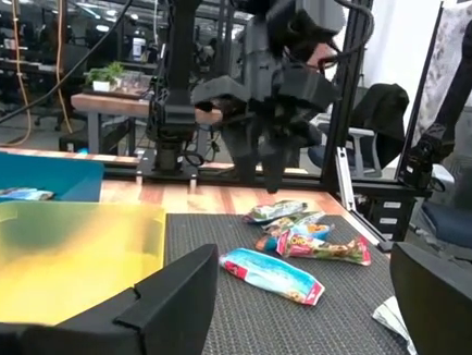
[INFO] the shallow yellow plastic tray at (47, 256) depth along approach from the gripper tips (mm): 280
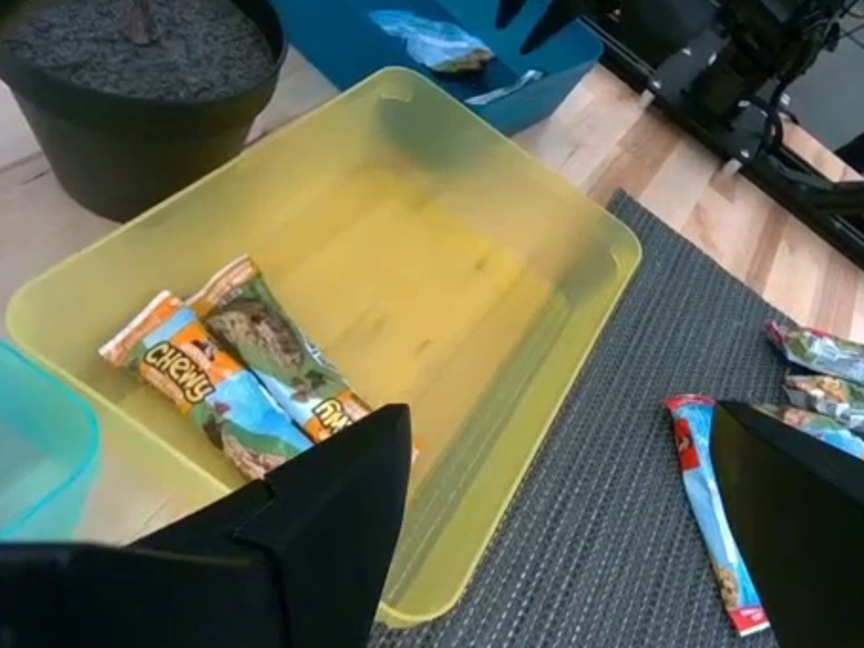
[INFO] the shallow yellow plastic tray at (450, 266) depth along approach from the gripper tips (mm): 278
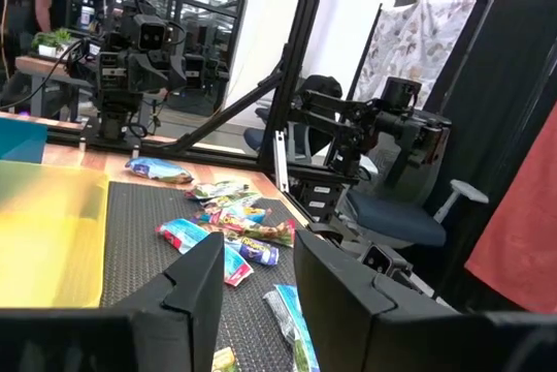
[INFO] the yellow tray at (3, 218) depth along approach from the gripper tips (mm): 271
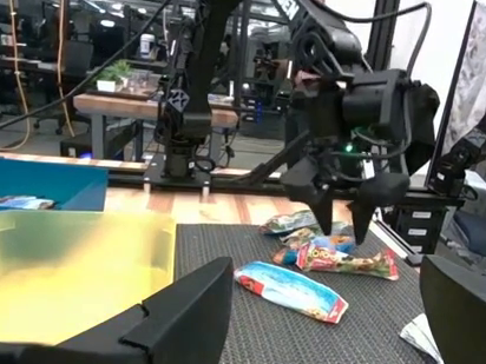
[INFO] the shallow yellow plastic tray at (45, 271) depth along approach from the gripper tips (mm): 277
